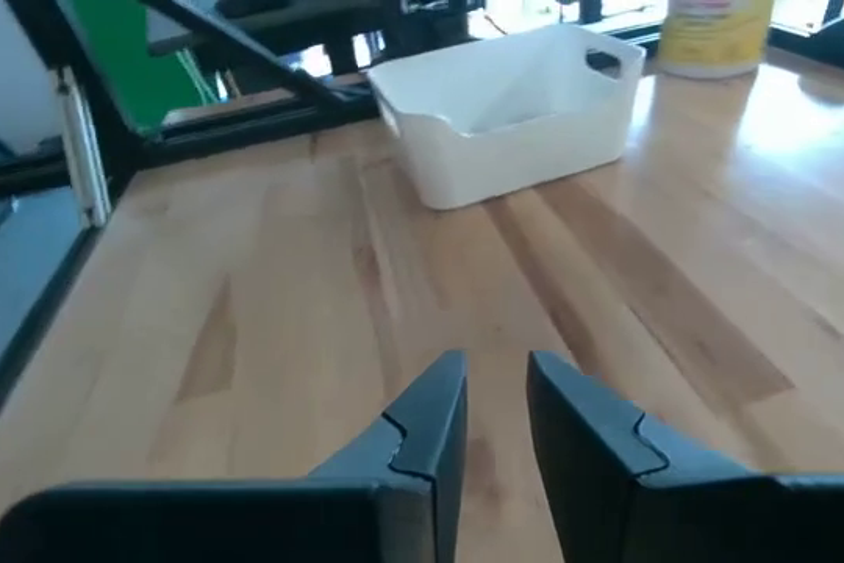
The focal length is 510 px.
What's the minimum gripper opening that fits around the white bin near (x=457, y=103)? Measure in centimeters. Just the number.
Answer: 18.6
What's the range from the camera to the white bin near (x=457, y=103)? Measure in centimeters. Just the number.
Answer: 48.4
